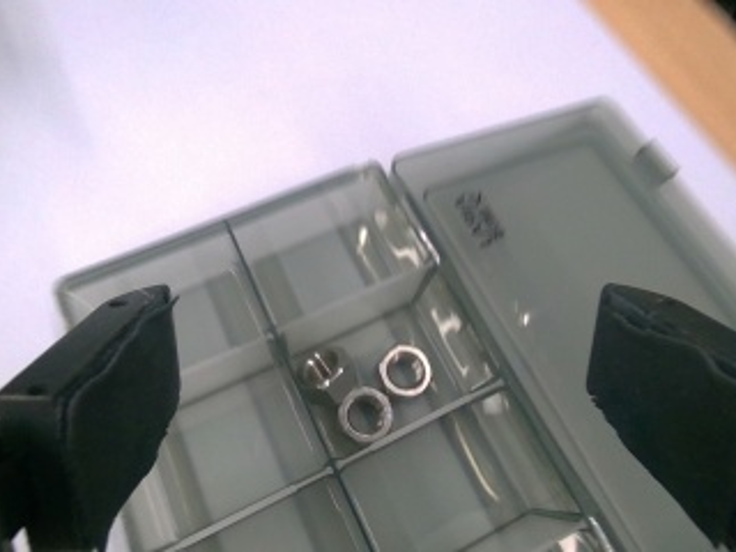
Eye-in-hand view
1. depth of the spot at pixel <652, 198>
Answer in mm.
253 mm from the camera.
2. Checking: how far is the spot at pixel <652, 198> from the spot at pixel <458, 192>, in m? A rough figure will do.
0.10 m
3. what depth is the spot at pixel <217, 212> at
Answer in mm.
232 mm.
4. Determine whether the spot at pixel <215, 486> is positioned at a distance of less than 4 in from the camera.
No.
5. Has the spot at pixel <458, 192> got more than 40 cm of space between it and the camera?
No.
